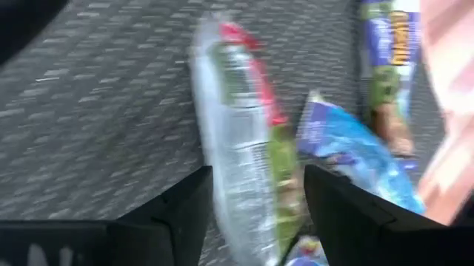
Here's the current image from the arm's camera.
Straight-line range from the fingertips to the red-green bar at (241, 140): 0.8 inches.
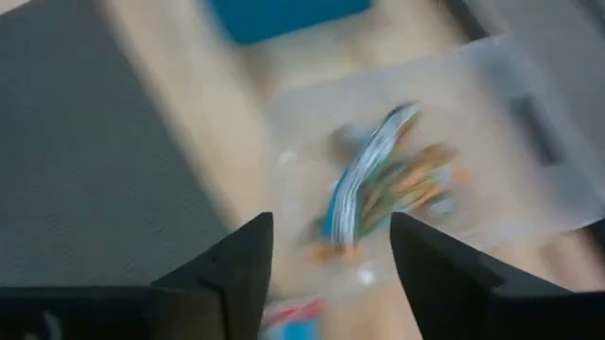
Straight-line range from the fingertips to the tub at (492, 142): 9.6 inches.
